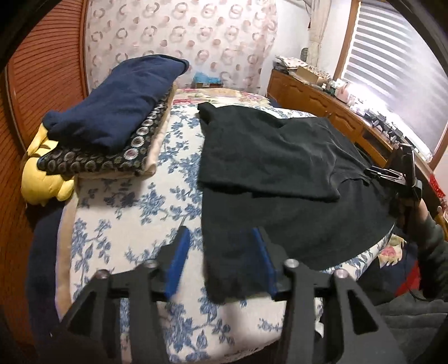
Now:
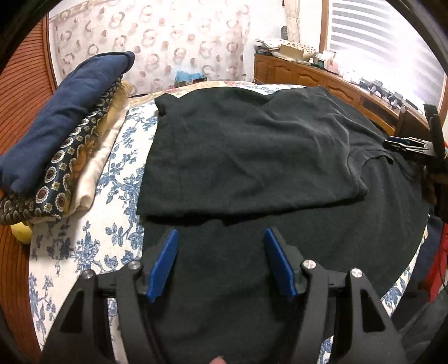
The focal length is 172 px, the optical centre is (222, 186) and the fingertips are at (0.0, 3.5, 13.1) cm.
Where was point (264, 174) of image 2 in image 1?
[276, 173]
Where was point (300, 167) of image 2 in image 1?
[298, 173]
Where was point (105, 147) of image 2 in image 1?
[161, 133]
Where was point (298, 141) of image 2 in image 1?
[299, 157]
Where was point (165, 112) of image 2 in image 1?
[211, 119]
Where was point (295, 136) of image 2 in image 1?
[297, 154]
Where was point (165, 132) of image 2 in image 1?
[215, 134]
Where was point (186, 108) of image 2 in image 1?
[227, 120]
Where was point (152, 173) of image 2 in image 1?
[209, 160]
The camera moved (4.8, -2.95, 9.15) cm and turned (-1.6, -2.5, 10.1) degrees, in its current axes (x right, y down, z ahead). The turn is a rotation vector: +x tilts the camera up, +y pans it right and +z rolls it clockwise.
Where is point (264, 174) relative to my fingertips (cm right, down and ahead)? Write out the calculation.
In image 1: (276, 173)
Lens distortion: too large to triangulate
Estimated depth ≈ 14.6 cm
Right of the camera = (x - centre x) · depth / focal length = (264 - 222) · 14.6 / 172 = 3.6 cm
Down from the camera = (y - centre y) · depth / focal length = (174 - 186) · 14.6 / 172 = -1.0 cm
Offset = (right, down, depth) - fingertips = (3.6, -1.0, 14.6) - (0.0, 3.5, 13.1) = (3.6, -4.5, 1.5) cm
Between the fingers? no
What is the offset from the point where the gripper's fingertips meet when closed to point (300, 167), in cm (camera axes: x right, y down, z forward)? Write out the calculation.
In image 1: (298, 173)
Lens distortion: too large to triangulate
Estimated depth ≈ 15.5 cm
Right of the camera ≈ 7.7 cm
Down from the camera ≈ -1.9 cm
Offset = (right, down, depth) - fingertips = (7.7, -1.9, 15.5) - (0.0, 3.5, 13.1) = (7.7, -5.4, 2.4) cm
Between the fingers? no
